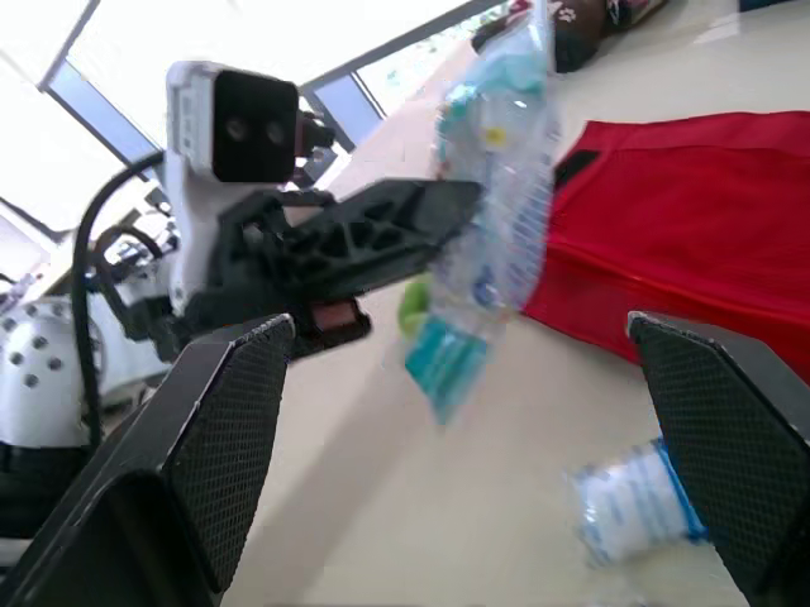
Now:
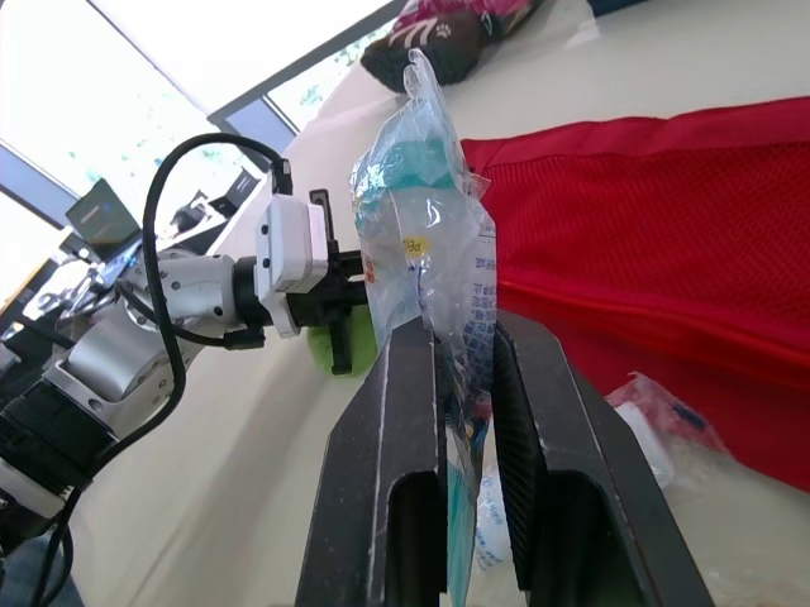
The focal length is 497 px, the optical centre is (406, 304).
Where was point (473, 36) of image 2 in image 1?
[597, 23]
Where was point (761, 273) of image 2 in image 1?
out of view
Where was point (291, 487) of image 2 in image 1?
[373, 455]
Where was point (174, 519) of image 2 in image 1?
hidden
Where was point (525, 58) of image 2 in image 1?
[653, 50]
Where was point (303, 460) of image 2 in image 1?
[386, 430]
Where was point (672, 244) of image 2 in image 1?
out of view
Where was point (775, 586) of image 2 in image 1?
out of view
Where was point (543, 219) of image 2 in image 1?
[678, 213]
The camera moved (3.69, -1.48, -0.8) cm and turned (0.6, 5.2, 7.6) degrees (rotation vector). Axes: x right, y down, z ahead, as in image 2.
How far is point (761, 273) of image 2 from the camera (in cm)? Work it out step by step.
Same point in image 1: out of view, so can't triangulate
Depth by eye ~ 19.7 cm
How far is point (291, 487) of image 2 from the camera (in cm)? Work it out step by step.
Same point in image 1: (373, 455)
Lens distortion: small
Without the rotation = (373, 455) rotated by (-0.6, -5.2, -7.6) degrees = (348, 468)
Shift in x = 348 - 291 = 57 px
Pixels from centre = 348 - 406 = -58 px
Depth = (focal length * move right - pixels from centre * move ahead) / shift = (497 * 3.69 - (-58) * (-0.8)) / 57 = (1833.93 - 46.4) / 57 = 1787.53 / 57 = 31.4 cm
